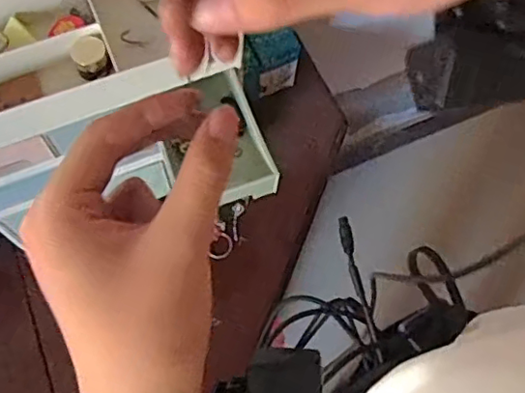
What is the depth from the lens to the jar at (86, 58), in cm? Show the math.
Edges: (89, 35), (89, 81)
Actual size across the view ≈ 4.5 cm
Size in pixels = 81 - 35 = 46 px
Focal length ≈ 590 px
Depth = focal length * actual size / size in pixels = 590 * 4.5 / 46 = 57.7 cm
